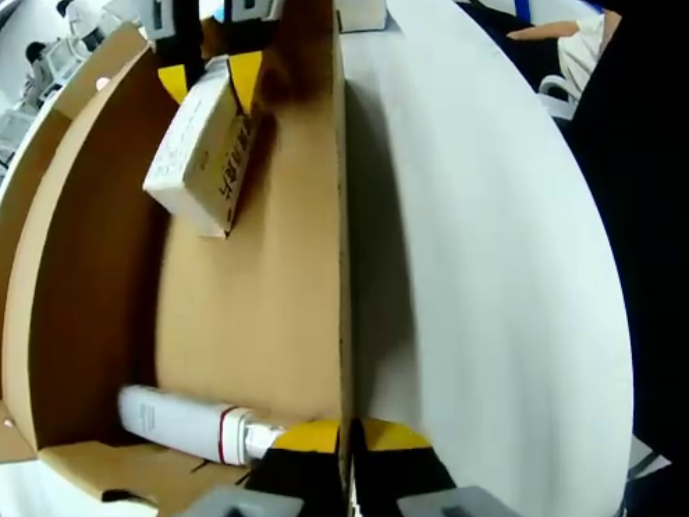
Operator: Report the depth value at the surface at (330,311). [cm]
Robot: 15
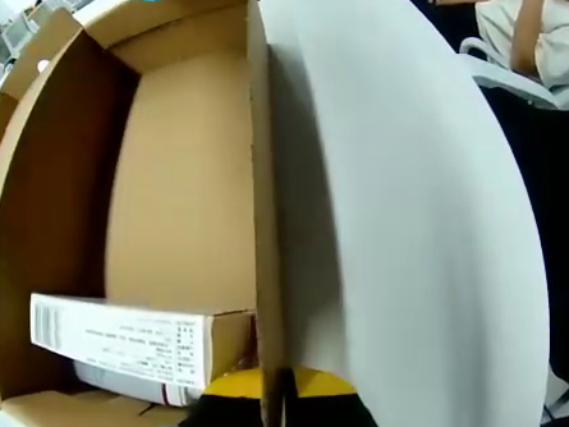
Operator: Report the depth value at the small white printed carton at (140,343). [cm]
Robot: 8
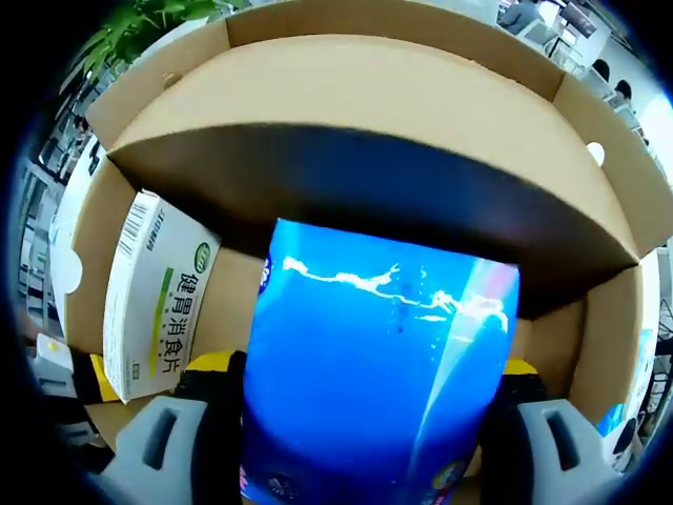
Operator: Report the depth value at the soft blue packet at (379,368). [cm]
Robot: 7
